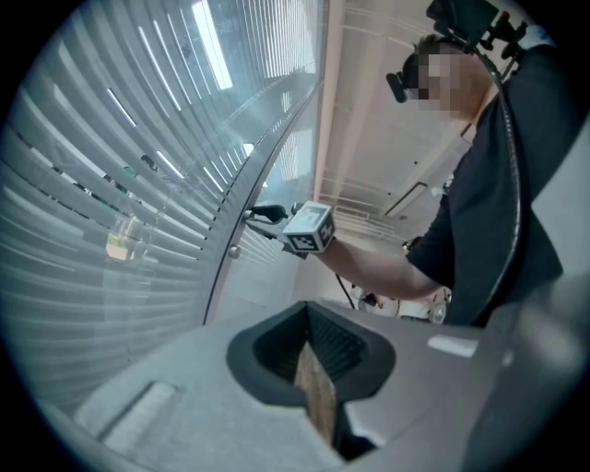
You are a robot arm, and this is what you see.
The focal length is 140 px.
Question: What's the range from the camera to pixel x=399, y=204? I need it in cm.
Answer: Around 224.3 centimetres.

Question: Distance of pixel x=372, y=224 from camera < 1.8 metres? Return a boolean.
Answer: False

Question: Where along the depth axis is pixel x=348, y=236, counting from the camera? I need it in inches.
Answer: That's 147.8 inches.

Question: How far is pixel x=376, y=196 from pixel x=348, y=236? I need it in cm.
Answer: Best guess: 130.0 centimetres.

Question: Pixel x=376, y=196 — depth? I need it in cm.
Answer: Somewhere near 307.4 centimetres.

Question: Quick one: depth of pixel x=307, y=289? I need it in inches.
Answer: It's about 116.3 inches away.

